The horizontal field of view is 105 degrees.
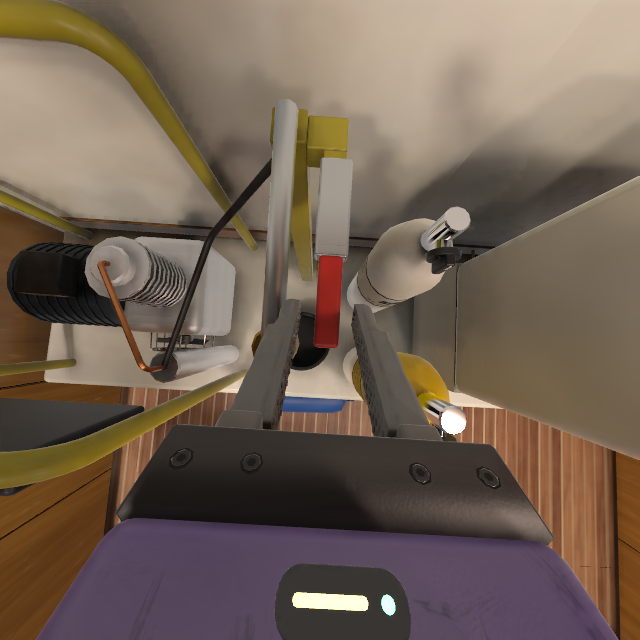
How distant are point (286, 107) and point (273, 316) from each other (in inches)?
6.06

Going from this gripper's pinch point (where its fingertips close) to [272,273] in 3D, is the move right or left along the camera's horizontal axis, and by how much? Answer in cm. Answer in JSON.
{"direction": "left", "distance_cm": 3.9}

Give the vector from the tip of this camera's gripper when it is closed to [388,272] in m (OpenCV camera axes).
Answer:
(0.093, -0.063, 0.179)

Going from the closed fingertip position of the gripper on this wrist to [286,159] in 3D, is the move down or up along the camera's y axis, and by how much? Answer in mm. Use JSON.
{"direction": "up", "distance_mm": 113}

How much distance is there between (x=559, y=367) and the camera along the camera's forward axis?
0.899 ft

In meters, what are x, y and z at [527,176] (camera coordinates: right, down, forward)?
(0.334, -0.231, 0.391)

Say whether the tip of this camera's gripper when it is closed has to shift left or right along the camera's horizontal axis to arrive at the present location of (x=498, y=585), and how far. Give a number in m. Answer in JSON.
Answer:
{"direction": "right", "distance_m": 0.023}

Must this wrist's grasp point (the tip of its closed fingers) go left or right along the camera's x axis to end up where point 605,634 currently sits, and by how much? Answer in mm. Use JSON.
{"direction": "right", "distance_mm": 36}

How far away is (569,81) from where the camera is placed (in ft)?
0.82

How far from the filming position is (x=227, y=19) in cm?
21.8

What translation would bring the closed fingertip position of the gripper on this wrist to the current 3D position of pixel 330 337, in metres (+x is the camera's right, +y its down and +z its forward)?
(0.002, 0.016, -0.015)

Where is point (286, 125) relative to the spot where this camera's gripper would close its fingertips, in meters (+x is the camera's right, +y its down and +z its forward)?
(-0.029, -0.138, 0.010)

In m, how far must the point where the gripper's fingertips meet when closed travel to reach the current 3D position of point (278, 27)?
0.27

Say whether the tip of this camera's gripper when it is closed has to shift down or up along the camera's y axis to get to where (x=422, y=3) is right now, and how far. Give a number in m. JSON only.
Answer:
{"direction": "up", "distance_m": 0.255}

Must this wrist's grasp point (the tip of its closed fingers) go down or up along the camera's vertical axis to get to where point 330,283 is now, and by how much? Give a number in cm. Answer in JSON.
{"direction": "up", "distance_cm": 1.8}

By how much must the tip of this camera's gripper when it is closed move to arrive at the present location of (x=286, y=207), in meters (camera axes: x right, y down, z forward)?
(-0.029, -0.078, 0.012)

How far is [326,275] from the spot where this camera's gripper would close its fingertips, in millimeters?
26

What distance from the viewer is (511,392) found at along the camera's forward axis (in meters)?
0.34
